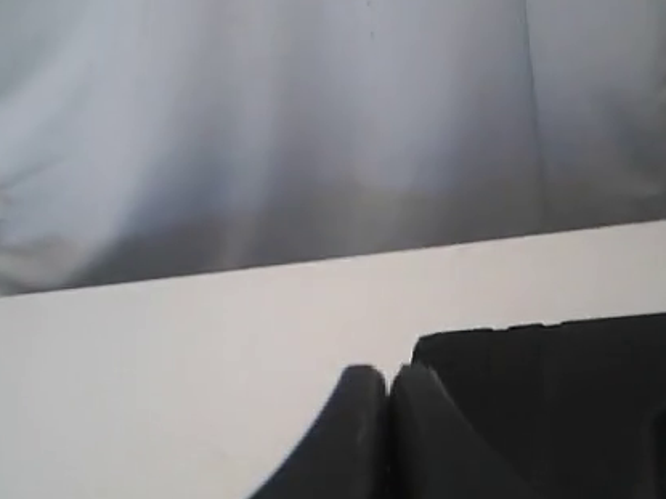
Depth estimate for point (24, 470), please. 73.2cm.
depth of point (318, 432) 9.5cm.
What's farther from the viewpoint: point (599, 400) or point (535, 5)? Point (535, 5).
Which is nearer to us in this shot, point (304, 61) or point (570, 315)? Point (570, 315).
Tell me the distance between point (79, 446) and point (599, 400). 46.6cm.
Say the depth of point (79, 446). 73.2cm.
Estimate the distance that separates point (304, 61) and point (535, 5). 24.9cm.
